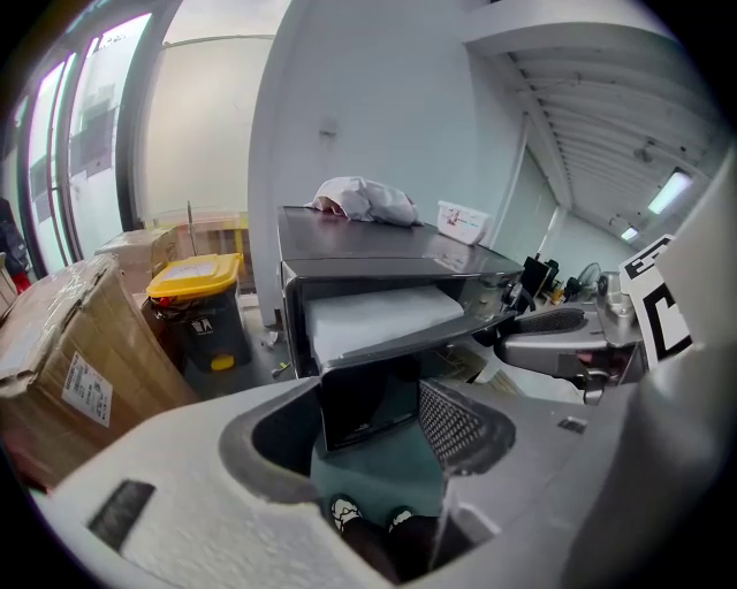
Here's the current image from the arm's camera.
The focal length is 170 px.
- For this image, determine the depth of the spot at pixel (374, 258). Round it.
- 0.19 metres.
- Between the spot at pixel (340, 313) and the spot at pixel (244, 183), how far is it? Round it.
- 1.22 metres.
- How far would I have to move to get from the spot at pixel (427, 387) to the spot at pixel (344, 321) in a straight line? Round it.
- 0.08 metres.
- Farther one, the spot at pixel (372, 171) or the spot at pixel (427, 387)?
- The spot at pixel (372, 171).
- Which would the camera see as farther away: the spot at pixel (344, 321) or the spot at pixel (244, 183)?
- The spot at pixel (244, 183).
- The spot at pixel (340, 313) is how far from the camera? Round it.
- 0.15 metres.
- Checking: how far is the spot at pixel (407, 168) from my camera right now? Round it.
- 0.96 metres.
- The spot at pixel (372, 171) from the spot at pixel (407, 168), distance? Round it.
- 0.25 metres.
